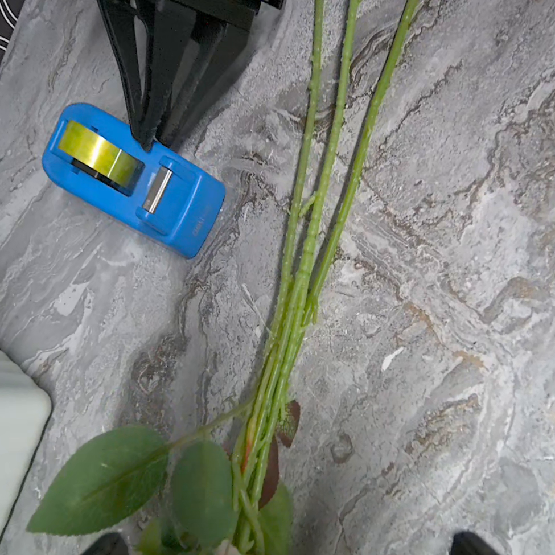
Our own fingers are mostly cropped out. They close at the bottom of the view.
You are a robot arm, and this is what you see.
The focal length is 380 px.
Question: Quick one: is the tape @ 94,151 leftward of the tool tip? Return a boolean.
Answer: true

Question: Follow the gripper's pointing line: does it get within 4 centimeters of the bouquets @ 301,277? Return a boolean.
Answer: true

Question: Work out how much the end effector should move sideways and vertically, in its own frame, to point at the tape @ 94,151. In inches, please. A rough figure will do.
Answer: 4 inches left, 3 inches up

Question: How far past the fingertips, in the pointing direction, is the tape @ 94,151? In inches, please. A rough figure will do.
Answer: 7 inches

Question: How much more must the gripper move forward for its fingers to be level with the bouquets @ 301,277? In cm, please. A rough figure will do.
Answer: 12 centimeters

